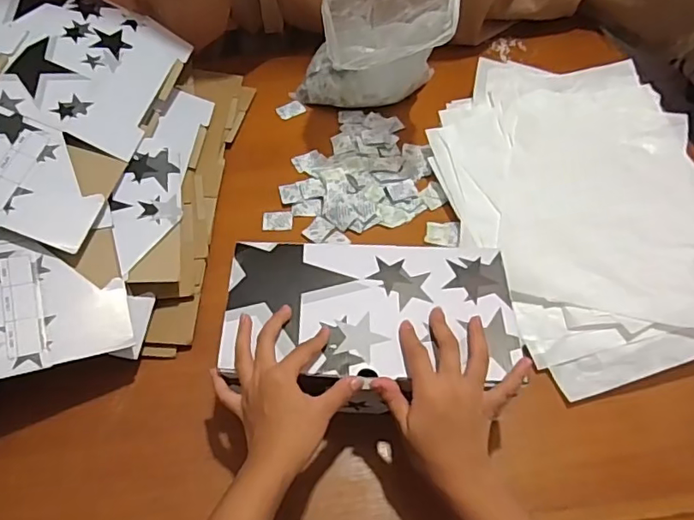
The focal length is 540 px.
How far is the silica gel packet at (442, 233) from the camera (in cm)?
69.0
